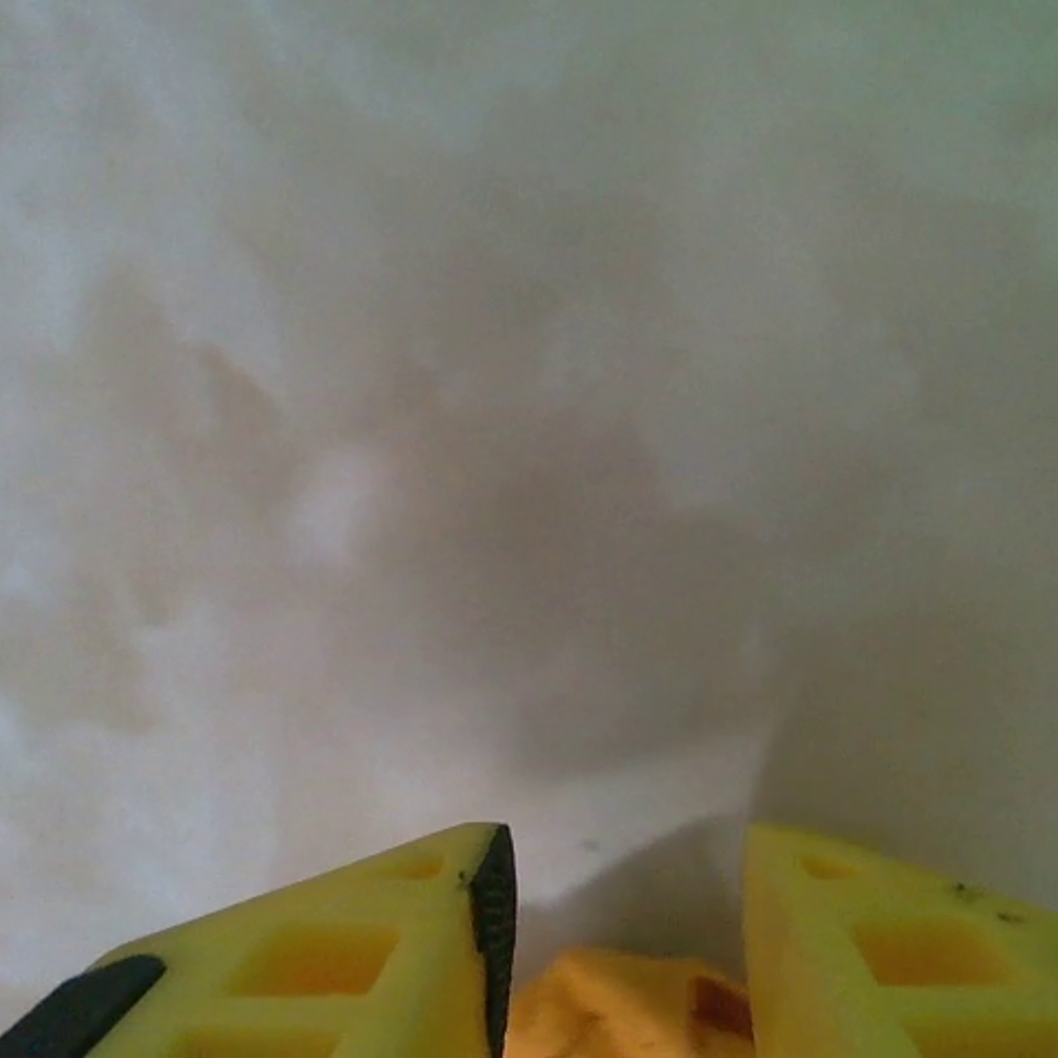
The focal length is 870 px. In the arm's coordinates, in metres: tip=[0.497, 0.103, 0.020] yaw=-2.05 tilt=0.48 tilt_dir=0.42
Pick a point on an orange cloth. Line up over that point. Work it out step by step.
Orange cloth: pixel (602, 1003)
Spot straight below the gripper: (646, 838)
Offset right in the image ≈ -0.004 m
Offset up in the image ≈ -0.019 m
Image right, in the arm's axes = (cos(yaw), sin(yaw)) = (cos(-2.05), sin(-2.05)) = (-0.461, -0.887)
Image up, in the arm's axes = (-sin(yaw), cos(yaw)) = (0.887, -0.461)
Move = offset right * image right + offset up * image up = -0.004 * (-0.461, -0.887) + (-0.019) * (0.887, -0.461) = (-0.015, 0.012) m
New position = tip + move = (0.497, 0.103) + (-0.015, 0.012) = (0.482, 0.115) m
Distance to move = sqrt((-0.015)^2 + 0.012^2) = 0.019 m
Lined up before moving (within 0.02 m)? 0.019 < 0.02, so yes
